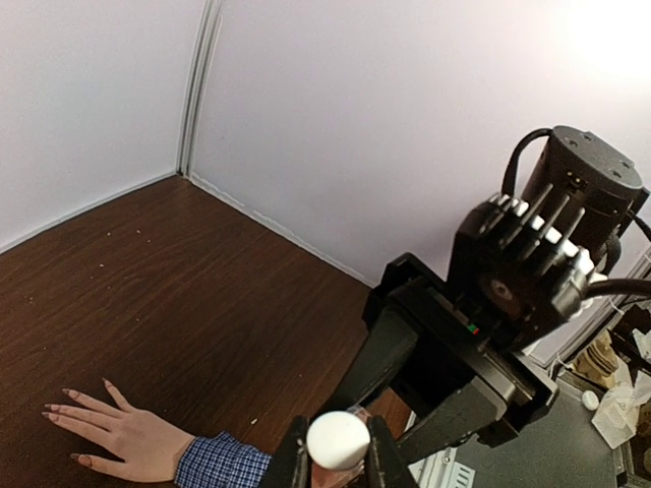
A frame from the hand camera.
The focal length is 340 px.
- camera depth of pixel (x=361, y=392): 12.4 centimeters
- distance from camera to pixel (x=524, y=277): 6.8 centimeters
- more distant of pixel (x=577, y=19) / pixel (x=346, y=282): pixel (x=346, y=282)
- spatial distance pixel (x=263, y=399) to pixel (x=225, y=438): 8.2 centimeters
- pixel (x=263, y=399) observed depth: 42.0 centimeters
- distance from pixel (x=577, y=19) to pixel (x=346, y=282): 64.4 centimeters
